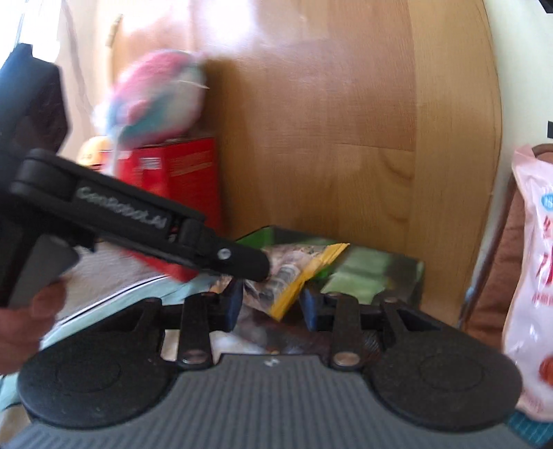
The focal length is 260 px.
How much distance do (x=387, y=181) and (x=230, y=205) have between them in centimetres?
22.9

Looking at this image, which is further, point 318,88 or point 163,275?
point 163,275

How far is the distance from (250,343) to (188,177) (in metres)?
0.216

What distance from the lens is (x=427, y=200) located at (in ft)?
0.749

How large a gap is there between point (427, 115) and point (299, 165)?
6.21 inches

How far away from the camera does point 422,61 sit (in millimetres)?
173

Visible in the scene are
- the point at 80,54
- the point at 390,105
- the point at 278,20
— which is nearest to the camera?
the point at 390,105

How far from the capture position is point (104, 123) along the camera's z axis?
0.260m

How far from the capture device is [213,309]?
3.56 inches

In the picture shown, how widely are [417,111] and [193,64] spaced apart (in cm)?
26.7

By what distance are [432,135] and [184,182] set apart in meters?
0.290

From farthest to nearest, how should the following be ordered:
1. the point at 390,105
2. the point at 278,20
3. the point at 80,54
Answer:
the point at 80,54
the point at 278,20
the point at 390,105

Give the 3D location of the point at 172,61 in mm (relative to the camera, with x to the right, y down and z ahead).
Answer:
(-119, -194, 254)

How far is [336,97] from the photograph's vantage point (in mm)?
240

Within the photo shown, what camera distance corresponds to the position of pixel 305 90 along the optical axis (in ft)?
0.841

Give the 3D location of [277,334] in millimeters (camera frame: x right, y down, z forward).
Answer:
(6, 99, 210)

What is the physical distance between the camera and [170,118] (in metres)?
0.282

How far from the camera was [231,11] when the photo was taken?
268 millimetres

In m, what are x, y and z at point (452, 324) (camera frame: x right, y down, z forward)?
(0.229, 0.131, 0.245)

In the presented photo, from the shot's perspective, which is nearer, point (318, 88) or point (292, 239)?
point (318, 88)

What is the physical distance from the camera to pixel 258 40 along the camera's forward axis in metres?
0.264

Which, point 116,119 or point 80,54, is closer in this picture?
point 116,119

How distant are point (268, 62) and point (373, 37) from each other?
0.130 metres
